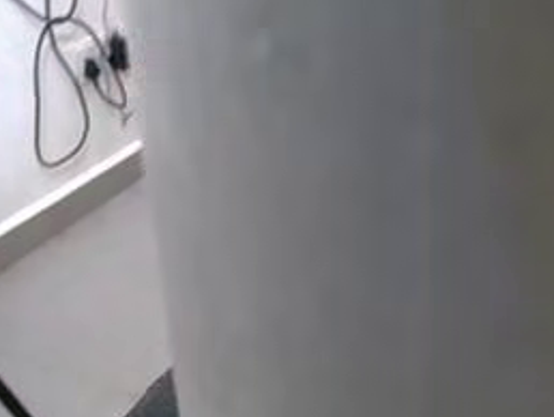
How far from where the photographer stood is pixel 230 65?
5.1 centimetres

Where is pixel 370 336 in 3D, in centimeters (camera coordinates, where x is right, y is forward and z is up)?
(0.6, 5.2, -0.8)

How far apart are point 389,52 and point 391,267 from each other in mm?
12

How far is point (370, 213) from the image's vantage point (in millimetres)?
50

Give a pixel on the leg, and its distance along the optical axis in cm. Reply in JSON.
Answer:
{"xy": [525, 246], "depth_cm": 4.8}

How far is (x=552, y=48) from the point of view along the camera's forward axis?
4.4 cm

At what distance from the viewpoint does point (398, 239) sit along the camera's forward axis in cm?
5.0

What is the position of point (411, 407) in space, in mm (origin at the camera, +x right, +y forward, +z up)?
(8, 53, -12)

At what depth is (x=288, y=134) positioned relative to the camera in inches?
1.97

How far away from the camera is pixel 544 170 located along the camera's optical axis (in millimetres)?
46

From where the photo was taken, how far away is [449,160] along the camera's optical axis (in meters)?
0.047

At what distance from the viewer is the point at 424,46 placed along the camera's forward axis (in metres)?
0.046
